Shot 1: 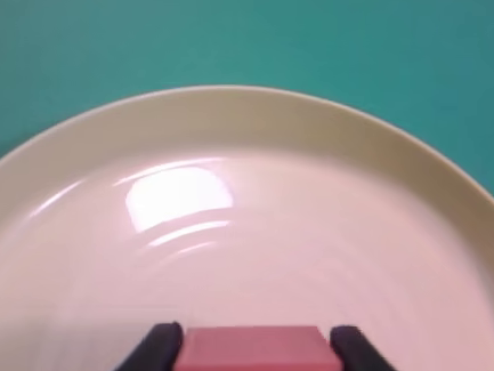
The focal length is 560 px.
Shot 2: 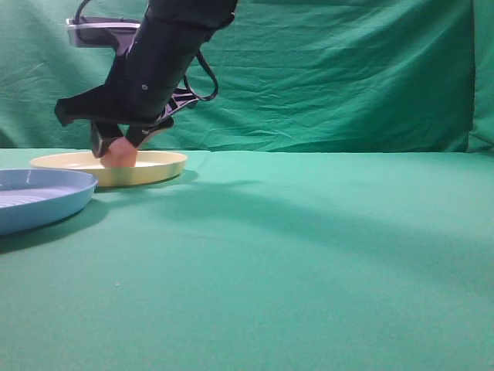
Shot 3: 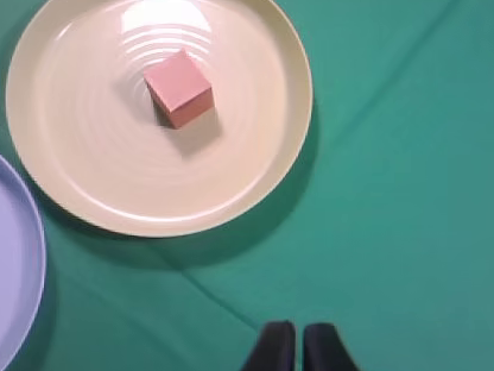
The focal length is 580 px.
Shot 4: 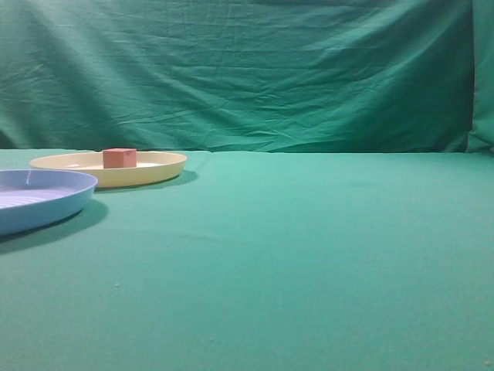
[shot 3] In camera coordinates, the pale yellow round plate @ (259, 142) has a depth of 37.9 cm.
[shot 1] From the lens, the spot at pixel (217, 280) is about 17.3 cm away.
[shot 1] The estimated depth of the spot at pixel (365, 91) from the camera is 23.1 cm.
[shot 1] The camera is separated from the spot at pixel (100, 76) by 22.0 cm.
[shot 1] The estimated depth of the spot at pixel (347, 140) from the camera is 19.4 cm.
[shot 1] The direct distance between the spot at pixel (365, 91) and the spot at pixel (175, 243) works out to 10.6 cm.
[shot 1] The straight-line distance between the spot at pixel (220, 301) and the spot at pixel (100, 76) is 10.5 cm.
